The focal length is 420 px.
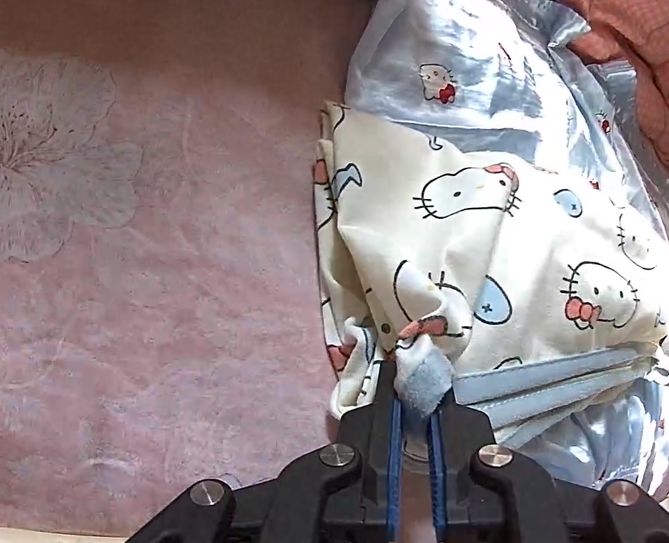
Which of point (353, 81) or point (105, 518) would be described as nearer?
point (105, 518)

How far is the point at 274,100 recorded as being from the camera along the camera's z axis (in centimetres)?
14.9

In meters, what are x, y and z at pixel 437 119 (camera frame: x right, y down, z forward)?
(0.050, -0.077, 0.196)

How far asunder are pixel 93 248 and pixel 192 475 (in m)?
0.072

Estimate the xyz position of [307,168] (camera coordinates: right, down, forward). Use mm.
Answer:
(-11, -38, 152)

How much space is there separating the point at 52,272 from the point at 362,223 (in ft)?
0.341

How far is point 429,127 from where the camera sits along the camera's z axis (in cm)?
18.6

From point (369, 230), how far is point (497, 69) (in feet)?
0.575

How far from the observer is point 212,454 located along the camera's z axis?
11.5 cm

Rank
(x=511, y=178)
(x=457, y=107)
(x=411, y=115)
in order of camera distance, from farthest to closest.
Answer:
(x=457, y=107)
(x=411, y=115)
(x=511, y=178)

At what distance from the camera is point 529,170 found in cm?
17.8

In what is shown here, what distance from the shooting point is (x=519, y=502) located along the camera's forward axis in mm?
62

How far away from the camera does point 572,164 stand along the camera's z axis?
26.8 cm

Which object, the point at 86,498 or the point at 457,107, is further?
the point at 457,107

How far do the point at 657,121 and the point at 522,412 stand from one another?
0.527 meters

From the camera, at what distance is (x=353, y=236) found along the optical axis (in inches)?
5.51

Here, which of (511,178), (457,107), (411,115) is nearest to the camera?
(511,178)

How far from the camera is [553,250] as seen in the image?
154 mm

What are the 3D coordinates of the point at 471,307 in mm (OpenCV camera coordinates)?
(46, 12, 135)

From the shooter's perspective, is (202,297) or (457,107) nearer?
(202,297)

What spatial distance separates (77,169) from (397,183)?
0.114 m

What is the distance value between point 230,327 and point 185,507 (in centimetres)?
6.5

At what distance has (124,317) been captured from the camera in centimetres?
11.0
